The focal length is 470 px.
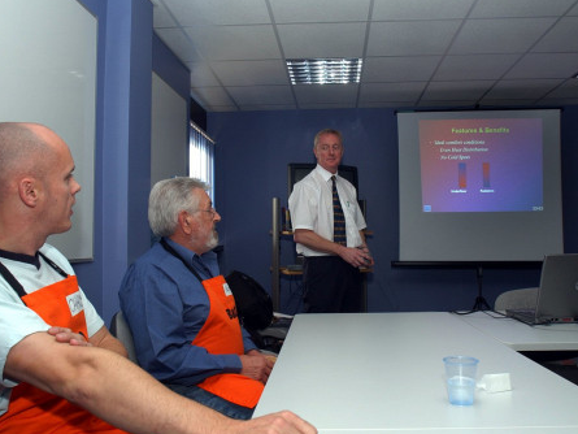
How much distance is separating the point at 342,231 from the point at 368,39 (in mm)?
1632

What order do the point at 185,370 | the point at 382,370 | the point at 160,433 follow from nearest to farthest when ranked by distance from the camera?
1. the point at 160,433
2. the point at 382,370
3. the point at 185,370

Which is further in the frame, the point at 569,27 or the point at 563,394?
the point at 569,27

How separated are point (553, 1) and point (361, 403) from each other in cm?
314

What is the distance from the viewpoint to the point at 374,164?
215 inches

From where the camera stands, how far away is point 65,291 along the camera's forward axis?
1.27 metres

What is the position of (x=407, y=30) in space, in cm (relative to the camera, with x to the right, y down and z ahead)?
(89, -140, 350)

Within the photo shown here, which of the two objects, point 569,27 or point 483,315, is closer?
point 483,315

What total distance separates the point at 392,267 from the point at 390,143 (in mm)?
1438

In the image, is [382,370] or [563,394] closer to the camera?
[563,394]

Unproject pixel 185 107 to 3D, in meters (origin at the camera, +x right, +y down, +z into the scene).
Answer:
(-0.93, -0.98, 4.30)

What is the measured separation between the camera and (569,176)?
5.23 m

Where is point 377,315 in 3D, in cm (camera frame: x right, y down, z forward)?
(43, 48, 228)

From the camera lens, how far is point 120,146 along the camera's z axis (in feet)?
9.49

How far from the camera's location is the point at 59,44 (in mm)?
2404

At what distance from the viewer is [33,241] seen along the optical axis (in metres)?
1.20

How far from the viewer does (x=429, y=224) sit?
4.88m

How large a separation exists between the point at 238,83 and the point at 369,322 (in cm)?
328

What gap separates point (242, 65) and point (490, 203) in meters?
2.81

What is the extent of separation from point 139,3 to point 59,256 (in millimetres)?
2173

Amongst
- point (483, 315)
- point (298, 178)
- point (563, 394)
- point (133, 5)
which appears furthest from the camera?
point (298, 178)

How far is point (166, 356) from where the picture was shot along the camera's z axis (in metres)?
1.60

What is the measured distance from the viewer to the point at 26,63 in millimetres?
2150
